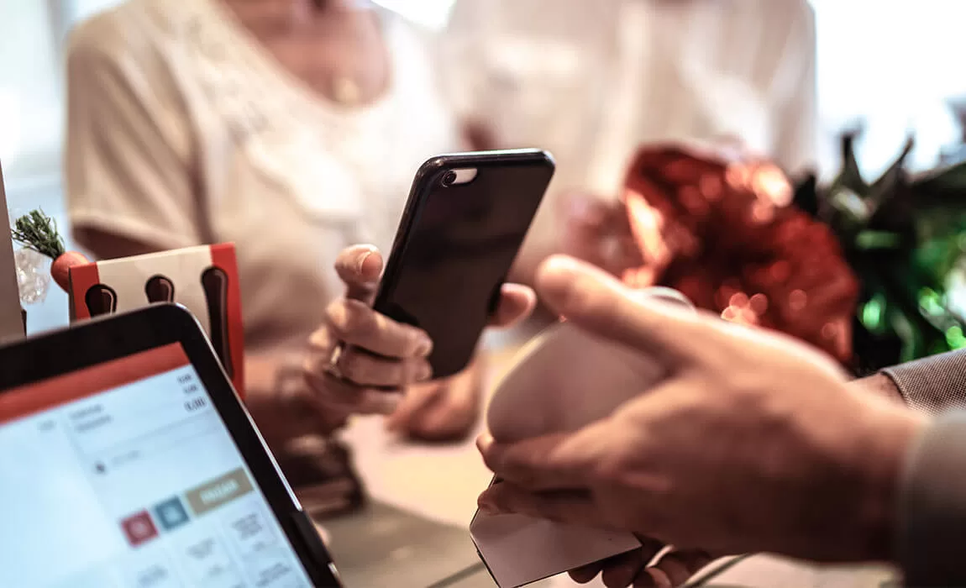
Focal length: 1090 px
Can you estimate how wide the black smartphone at (459, 245) actually is? I need it in centimeters. Tell me briefly.
Answer:
I'd estimate 6.7 cm.
i need the depth for the black smartphone at (459, 245)
I need it in centimeters. Tell me briefly.
Answer:
Estimated at 63.7 cm.
What is the maximum extent of the black smartphone at (459, 245)? I need it in centimeters. Tell me briefly.
Answer:
About 13.5 cm, I think.
